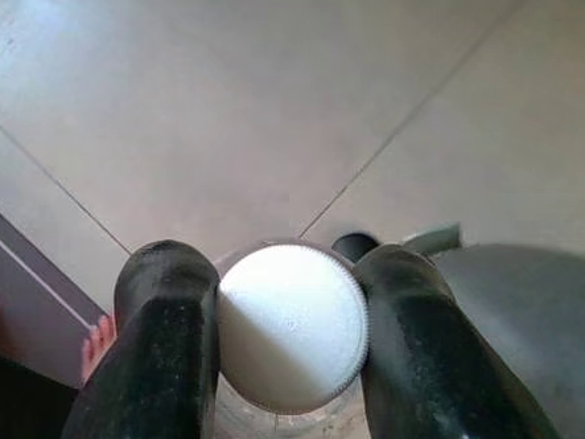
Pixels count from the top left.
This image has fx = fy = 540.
(1) Point x=160, y=355 is how far from the camera?
Solution: The depth is 6.1 cm.
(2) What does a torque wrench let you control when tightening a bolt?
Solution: How tightly it is turned
(3) How far from the camera would you say point x=305, y=195 is?
Solution: It's about 61.8 cm away.
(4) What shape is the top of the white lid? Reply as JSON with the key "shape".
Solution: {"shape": "round"}
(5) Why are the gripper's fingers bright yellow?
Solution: The gripper's fingers aren't yellow; they are black.
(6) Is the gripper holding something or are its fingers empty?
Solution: The gripper is holding something between its two fingers.
(7) Give the depth of point x=218, y=99 relative to the camera.
Solution: Around 62.7 cm.
(8) What depth would a depth sensor at the camera report for the white ribbed cap at x=293, y=324?
Solution: 8.6 cm or so.
